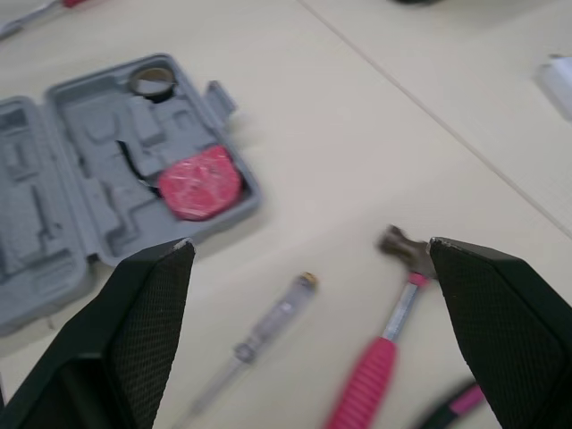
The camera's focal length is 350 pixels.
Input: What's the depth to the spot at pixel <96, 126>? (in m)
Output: 0.299
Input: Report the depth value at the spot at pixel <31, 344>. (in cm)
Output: 21.9
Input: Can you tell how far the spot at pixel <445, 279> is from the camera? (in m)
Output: 0.095
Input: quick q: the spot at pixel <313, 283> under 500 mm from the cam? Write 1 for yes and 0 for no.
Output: 1
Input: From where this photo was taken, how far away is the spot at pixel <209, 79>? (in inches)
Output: 13.9
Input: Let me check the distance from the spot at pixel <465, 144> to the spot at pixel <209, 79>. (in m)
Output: 0.257
